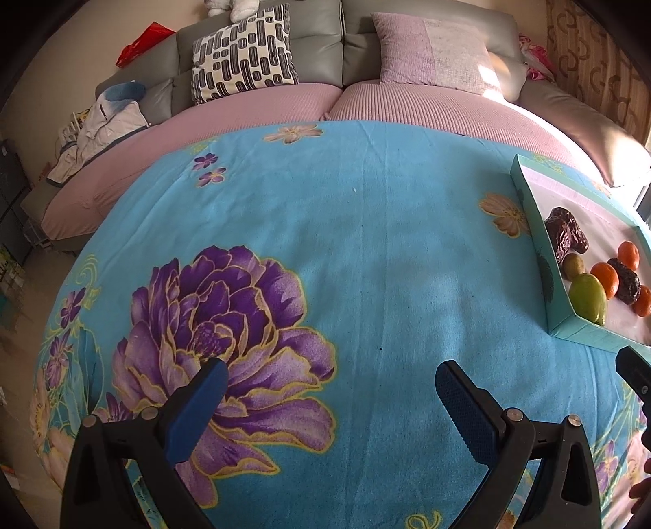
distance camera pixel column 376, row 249 Estimated at 180 millimetres.
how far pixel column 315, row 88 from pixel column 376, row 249 Around 728 millimetres, point to point.
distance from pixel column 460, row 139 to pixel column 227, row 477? Straight line: 453 millimetres.
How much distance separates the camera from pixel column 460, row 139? Pixel column 460, row 139 sits about 289 millimetres away.
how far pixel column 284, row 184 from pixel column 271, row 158 roughly 69 millimetres
